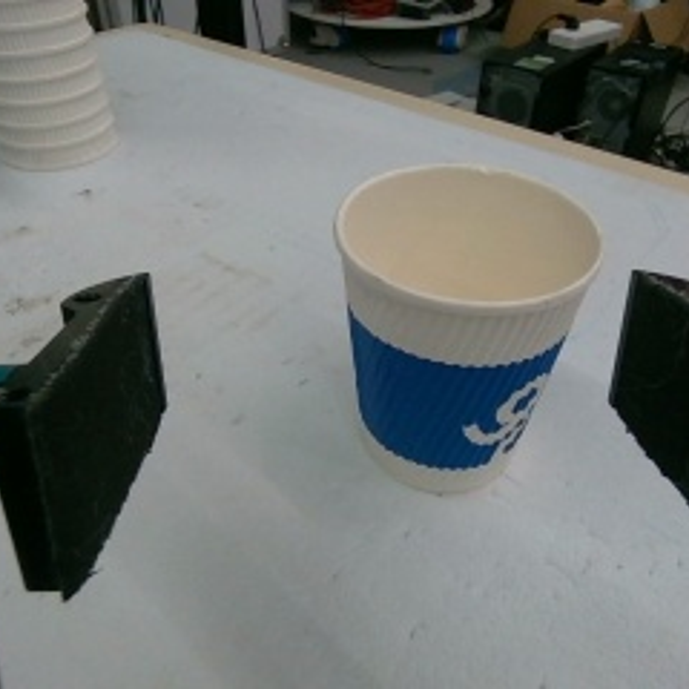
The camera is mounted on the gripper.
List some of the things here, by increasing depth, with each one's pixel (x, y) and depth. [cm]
blue and white paper cup: [466, 285], 22.2 cm
black speaker box: [538, 87], 145.5 cm
black speaker box: [627, 90], 149.3 cm
white power adapter: [592, 33], 158.1 cm

